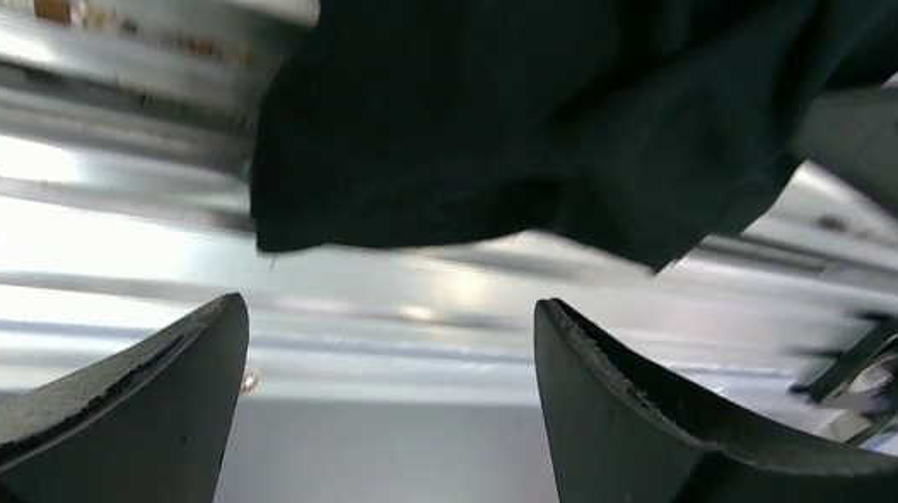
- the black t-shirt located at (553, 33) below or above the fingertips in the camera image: Above.
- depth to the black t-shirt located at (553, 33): 16.4 centimetres.
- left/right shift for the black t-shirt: Right 3.9 centimetres.
